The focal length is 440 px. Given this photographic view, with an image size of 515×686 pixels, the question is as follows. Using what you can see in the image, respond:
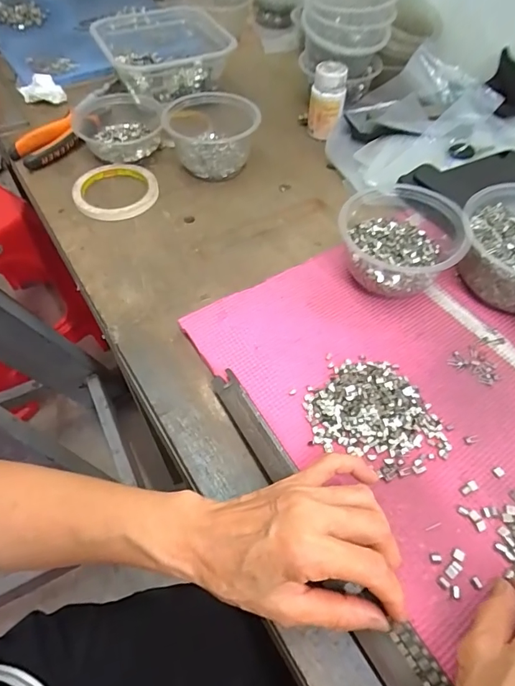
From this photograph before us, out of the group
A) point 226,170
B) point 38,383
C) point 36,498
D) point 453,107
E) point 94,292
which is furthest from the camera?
point 38,383

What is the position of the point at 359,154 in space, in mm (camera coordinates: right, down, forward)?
(130, -241, 558)

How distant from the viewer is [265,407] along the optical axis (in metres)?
0.361

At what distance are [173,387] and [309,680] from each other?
22.6cm

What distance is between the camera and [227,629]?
16.88 inches

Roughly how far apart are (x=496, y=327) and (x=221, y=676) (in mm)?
411

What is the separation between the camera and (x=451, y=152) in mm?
563

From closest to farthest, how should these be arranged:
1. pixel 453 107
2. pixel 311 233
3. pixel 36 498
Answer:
pixel 36 498 → pixel 311 233 → pixel 453 107

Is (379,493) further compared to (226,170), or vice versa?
(226,170)

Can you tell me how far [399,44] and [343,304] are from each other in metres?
0.467

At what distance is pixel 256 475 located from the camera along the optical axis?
338 millimetres

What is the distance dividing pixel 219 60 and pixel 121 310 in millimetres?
393

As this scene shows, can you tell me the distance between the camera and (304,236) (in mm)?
487

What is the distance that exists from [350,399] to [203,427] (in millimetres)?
122

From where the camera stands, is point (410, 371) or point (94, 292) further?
point (94, 292)

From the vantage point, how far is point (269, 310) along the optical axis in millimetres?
410

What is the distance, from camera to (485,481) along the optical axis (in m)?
0.323

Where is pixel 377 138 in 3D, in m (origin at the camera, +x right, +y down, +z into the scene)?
(0.159, -0.271, 0.579)

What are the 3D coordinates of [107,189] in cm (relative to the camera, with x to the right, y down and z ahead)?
(-18.1, -18.5, 52.6)

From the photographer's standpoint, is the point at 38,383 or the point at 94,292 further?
the point at 38,383

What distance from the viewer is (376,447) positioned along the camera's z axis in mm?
337

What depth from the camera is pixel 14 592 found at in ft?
2.466

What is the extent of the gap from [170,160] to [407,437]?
0.444m
